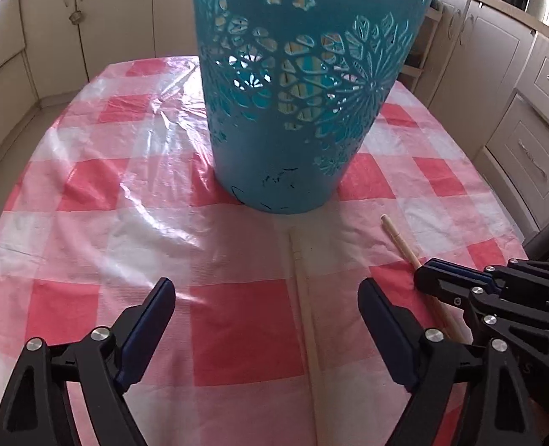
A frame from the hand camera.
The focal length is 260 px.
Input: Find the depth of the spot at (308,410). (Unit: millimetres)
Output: Maybe 104 millimetres.
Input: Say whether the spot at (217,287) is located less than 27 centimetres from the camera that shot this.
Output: yep
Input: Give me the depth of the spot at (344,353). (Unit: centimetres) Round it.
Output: I'd say 12 centimetres.
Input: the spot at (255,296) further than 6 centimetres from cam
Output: yep
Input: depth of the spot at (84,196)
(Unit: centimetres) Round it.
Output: The camera is 16 centimetres from the spot at (84,196).
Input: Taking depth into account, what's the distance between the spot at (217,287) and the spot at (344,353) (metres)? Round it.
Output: I'd say 0.08 metres.
